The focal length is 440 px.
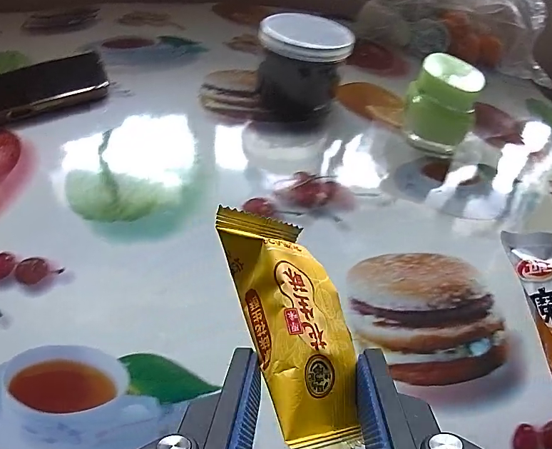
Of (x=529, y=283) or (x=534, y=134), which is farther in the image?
(x=534, y=134)

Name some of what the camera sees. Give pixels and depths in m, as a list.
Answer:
- gold snack packet (297, 328): 0.113 m
- phone (13, 97): 0.286 m

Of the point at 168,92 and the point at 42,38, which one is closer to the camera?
the point at 168,92

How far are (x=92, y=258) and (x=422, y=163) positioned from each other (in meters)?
0.234

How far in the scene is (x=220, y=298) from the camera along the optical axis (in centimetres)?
20.9

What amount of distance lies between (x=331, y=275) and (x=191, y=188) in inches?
3.81

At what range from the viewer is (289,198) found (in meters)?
0.262

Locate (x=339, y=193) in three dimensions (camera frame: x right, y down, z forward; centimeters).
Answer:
(4.0, -2.0, 27.2)

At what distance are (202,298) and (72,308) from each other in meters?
0.065

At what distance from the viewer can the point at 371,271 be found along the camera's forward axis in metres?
0.233

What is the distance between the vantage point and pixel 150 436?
0.158 m

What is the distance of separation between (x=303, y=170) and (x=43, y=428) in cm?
21.2

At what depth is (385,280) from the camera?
0.755 feet

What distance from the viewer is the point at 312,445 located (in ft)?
0.330

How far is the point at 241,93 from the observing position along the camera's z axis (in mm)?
337

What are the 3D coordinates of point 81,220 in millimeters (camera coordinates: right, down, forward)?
(-108, -3, 228)

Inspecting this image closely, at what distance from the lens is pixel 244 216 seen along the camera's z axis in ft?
0.445

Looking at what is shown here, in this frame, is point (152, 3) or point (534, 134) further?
point (152, 3)
